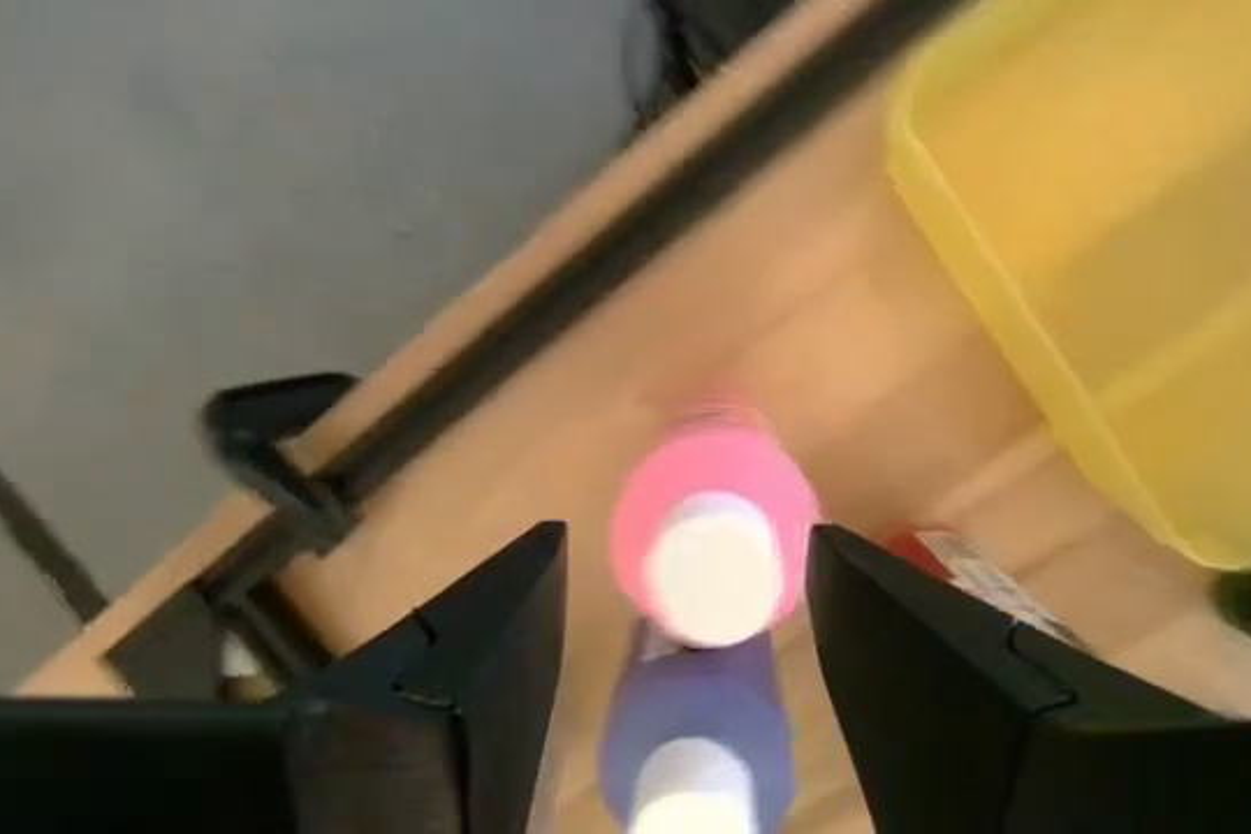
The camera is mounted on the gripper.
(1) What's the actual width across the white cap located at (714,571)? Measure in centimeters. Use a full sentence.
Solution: The width across the white cap located at (714,571) works out to 2.7 centimeters.
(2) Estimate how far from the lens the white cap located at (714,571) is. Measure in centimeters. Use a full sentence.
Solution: The white cap located at (714,571) is at a depth of 14.9 centimeters.
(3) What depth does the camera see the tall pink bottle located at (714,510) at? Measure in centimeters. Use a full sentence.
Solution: The tall pink bottle located at (714,510) appears at a camera distance of 15.3 centimeters.
